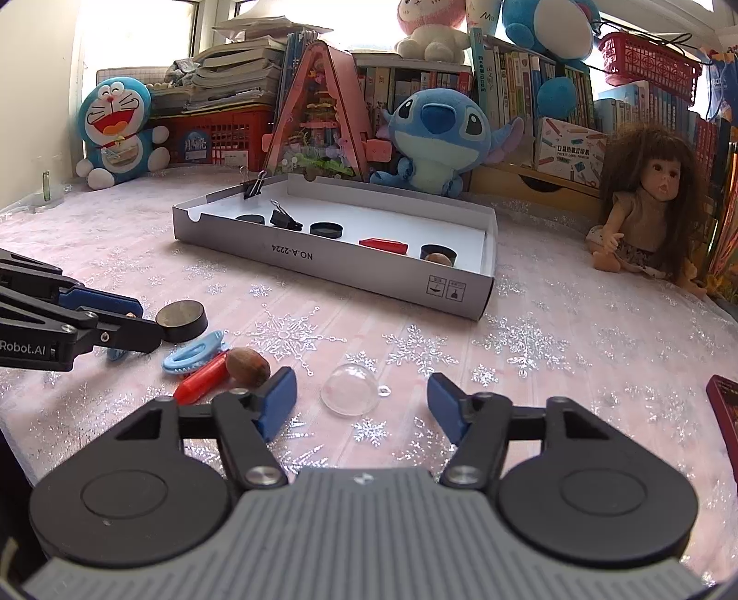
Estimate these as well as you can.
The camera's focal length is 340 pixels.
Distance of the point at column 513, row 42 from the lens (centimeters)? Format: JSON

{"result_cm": 45.0}

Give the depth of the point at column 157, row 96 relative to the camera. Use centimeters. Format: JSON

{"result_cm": 56.8}

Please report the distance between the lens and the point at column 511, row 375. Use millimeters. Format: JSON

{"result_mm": 189}

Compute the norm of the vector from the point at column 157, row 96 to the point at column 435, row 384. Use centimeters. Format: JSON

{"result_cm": 81.1}

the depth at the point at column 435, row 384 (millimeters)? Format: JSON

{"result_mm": 124}

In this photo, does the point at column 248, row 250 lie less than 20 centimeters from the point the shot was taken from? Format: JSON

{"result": false}

